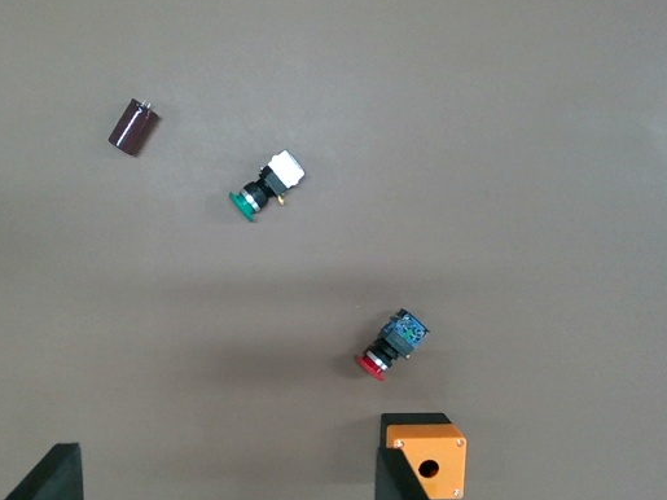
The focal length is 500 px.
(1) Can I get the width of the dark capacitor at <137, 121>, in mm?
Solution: 30 millimetres
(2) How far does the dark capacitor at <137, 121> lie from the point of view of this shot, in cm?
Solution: 51.0 centimetres
